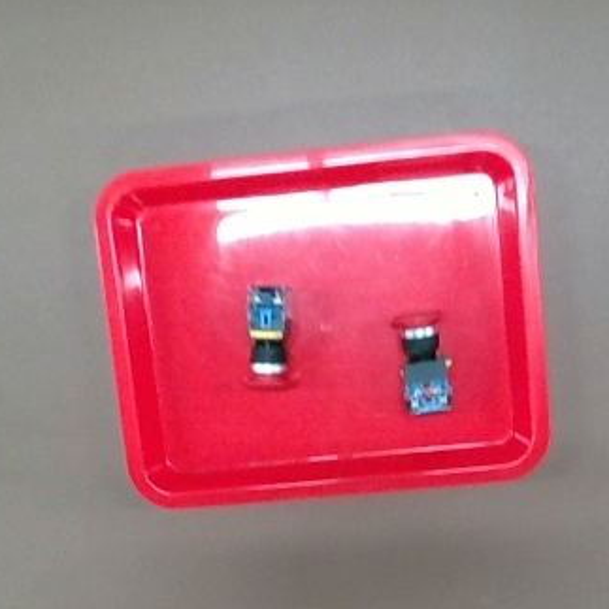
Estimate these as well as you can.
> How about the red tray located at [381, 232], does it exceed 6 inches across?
yes
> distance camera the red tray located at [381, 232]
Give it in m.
The camera sees the red tray located at [381, 232] at a depth of 0.575 metres.
